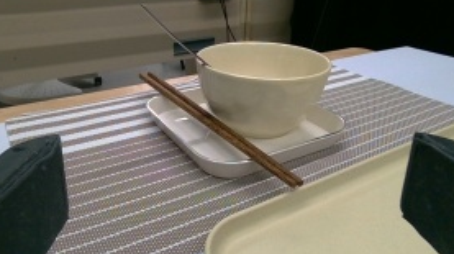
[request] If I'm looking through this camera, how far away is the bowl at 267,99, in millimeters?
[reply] Roughly 279 millimeters from the viewpoint.
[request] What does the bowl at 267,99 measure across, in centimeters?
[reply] 10.0 centimeters
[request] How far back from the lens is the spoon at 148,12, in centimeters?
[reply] Looks like 141.5 centimeters.
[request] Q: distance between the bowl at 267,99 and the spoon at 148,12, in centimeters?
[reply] Around 124.0 centimeters, point to point.
